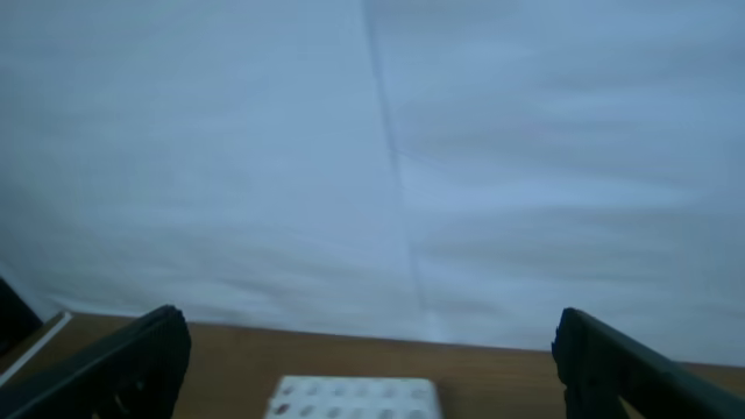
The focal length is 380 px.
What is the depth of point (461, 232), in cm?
43.6
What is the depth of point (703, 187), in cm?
33.8
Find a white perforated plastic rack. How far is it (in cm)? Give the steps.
Pixel: (311, 397)
Edge pixels: (272, 397), (437, 397)
Span in the image = 437 − 272 = 165 px
Actual span ≈ 18.4 cm
Depth = focal length × actual span / span in the image = 380 × 18.4 / 165 = 42.4 cm
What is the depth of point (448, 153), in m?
0.391
